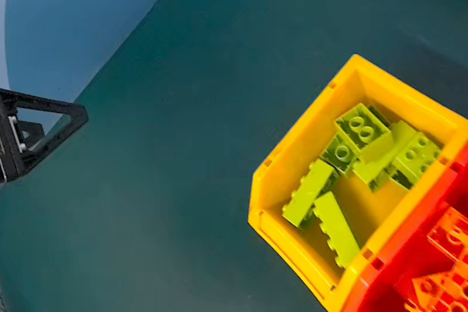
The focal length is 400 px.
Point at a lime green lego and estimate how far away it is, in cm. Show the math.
Location: (316, 182)
Endpoints: (289, 222), (328, 164)
Size in pixels = sqrt((328 - 289)**2 + (222 - 164)**2) = 70 px
True size ~ 6.4 cm
Depth = focal length * true size / size in pixels = 400 * 6.4 / 70 = 36.6 cm
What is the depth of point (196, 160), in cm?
49.5
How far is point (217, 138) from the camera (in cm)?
49.6
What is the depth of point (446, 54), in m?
0.41
